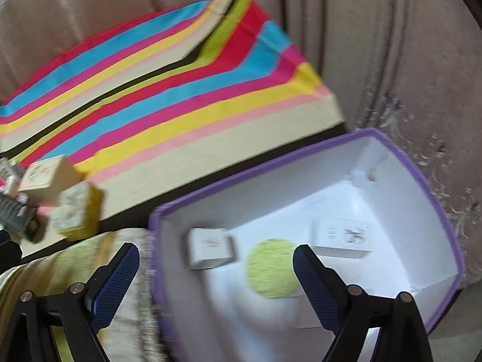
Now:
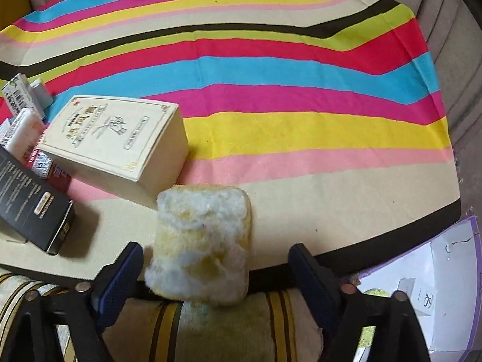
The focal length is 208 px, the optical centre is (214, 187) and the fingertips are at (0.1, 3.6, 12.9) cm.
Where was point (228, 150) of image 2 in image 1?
[99, 168]
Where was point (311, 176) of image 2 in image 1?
[139, 166]
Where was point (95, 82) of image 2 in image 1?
[47, 154]
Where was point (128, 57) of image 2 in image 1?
[64, 133]
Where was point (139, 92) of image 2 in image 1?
[65, 153]
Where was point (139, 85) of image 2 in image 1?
[67, 149]
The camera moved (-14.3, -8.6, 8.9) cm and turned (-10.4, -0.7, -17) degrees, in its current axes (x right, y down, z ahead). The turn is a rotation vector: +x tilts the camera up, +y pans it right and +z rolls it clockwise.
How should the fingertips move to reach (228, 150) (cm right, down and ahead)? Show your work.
Match in image 1: (99, 168)
Lens distortion: too large to triangulate
Depth ≈ 15.2 cm
Right of the camera = (x - centre x) * depth / focal length = (228 - 214) * 15.2 / 208 = 1.0 cm
Down from the camera = (y - centre y) * depth / focal length = (150 - 187) * 15.2 / 208 = -2.7 cm
From the fingertips = (right, down, depth) - fingertips = (1.0, -2.7, 15.2) - (0.1, 3.6, 12.9) = (0.9, -6.3, 2.3) cm
Between the fingers? no
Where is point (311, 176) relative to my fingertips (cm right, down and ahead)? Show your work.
Match in image 1: (139, 166)
Lens distortion: too large to triangulate
Depth ≈ 14.1 cm
Right of the camera ≈ 7.2 cm
Down from the camera ≈ -0.8 cm
From the fingertips = (right, down, depth) - fingertips = (7.2, -0.8, 14.1) - (0.1, 3.6, 12.9) = (7.1, -4.4, 1.2) cm
Between the fingers? no
